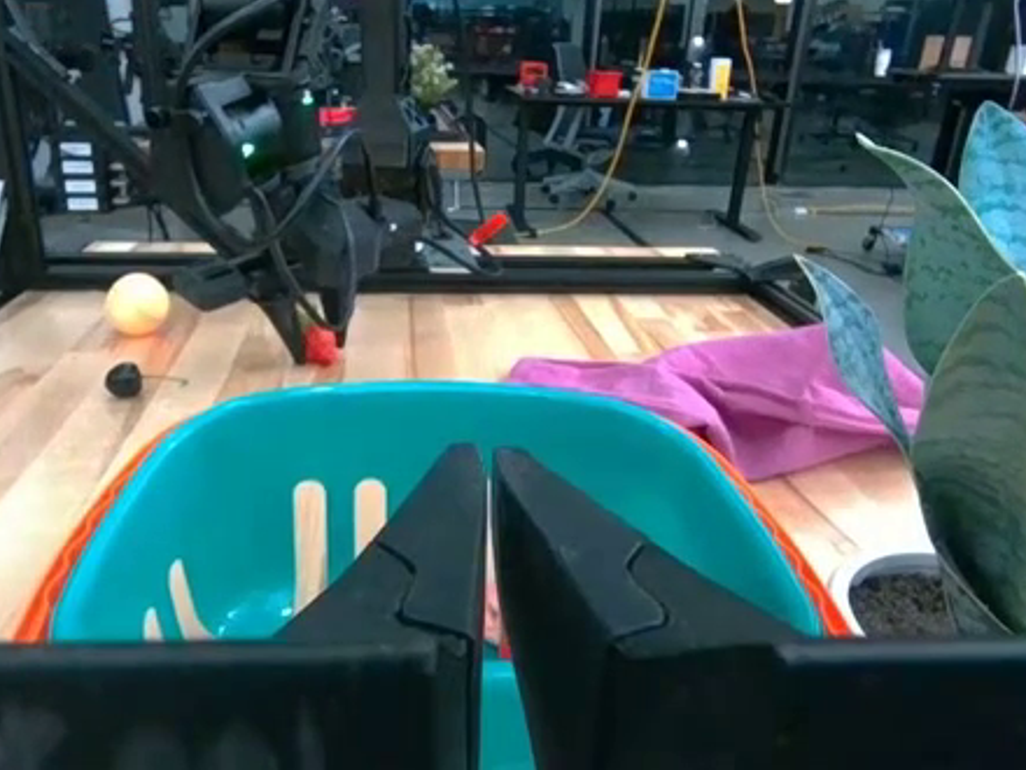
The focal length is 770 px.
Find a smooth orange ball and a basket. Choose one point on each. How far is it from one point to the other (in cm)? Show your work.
Smooth orange ball: pixel (138, 302), depth ≈ 62.9 cm
Basket: pixel (173, 570), depth ≈ 29.2 cm
Gap in the image plane ≈ 18.9 cm
Depth gap = 62.9 - 29.2 = 33.7 cm
Straight-line distance = √(gap in the image plane² + depth gap²) = √(18.9² + 33.7²) = 38.6 cm
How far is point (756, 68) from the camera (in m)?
4.020
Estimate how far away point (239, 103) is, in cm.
45.5
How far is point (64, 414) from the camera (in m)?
0.510
